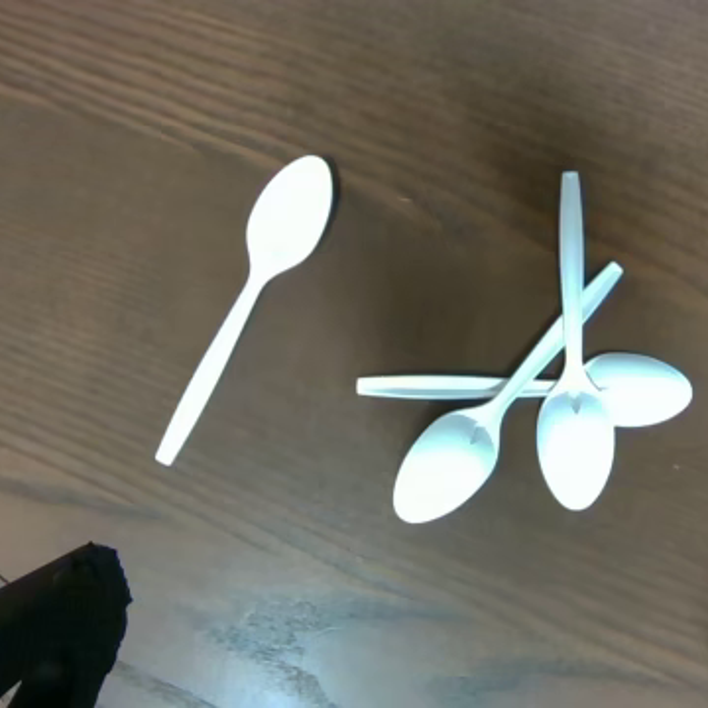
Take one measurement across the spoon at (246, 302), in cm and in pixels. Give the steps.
True span ≈ 17.1 cm
Edge pixels: (165, 465), (319, 157)
Apparent span = √((319 − 165)² + (465 − 157)²) = 344 px
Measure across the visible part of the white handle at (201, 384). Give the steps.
True span ≈ 10.2 cm
Edge pixels: (163, 462), (255, 277)
Apparent span = √((255 − 163)² + (462 − 277)²) = 207 px
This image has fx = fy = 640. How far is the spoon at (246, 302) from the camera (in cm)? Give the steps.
Distance from the camera = focal length × true span / apparent span = 640 × 17.1 / 344 = 31.8 cm
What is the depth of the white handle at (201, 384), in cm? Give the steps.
Distance from the camera = focal length × true span / apparent span = 640 × 10.2 / 207 = 31.5 cm
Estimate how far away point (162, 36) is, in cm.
35.3
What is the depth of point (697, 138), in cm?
35.2
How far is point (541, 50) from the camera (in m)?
0.359
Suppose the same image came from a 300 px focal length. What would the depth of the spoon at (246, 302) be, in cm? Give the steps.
Distance from the camera = focal length × true span / apparent span = 300 × 17.1 / 344 = 14.9 cm
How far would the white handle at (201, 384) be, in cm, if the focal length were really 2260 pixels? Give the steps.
Distance from the camera = focal length × true span / apparent span = 2260 × 10.2 / 207 = 111.4 cm
